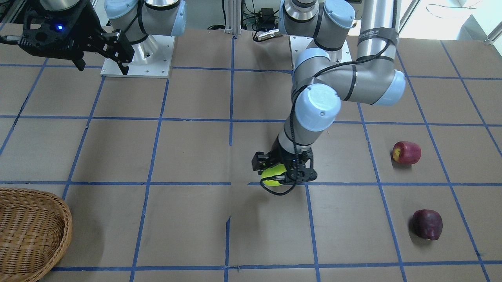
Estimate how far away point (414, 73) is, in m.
1.131
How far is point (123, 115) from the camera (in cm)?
95.6
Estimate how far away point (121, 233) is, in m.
0.767
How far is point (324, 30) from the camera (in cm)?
95.5
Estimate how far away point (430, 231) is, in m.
0.747
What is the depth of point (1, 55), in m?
1.072
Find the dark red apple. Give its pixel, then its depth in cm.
(428, 223), 75.0 cm
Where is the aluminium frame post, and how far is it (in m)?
(232, 8), 1.090 m
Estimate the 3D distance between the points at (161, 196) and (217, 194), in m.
0.168
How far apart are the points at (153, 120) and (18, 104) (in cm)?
47.7
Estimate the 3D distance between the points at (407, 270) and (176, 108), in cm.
87.7
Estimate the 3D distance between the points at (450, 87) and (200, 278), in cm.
115.9
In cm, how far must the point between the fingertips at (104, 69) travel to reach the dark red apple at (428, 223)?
89.9
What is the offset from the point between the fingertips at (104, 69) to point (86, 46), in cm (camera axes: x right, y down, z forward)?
1.4, -1.8, -8.7
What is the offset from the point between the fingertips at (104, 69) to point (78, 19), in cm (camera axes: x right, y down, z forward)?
3.8, -4.0, -14.7
